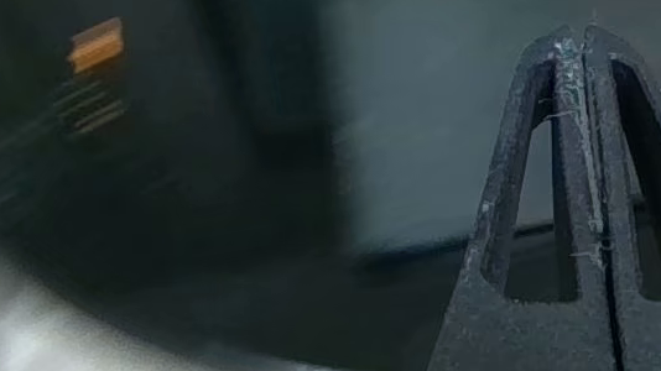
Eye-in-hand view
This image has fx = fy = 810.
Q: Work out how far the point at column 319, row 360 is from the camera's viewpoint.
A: Its depth is about 392 mm.
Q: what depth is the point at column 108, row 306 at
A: It's roughly 438 mm from the lens.
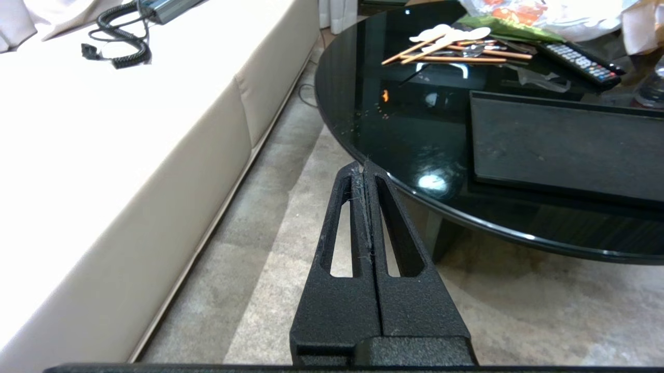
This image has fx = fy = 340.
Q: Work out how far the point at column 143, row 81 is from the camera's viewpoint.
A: Its depth is about 825 mm.
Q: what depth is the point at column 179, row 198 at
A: It's roughly 697 mm from the lens.
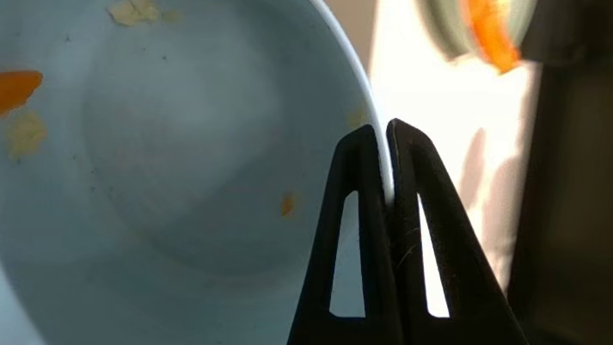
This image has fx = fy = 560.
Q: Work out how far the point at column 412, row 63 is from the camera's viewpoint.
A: Its depth is about 341 mm.
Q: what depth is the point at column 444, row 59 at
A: It's roughly 385 mm from the lens.
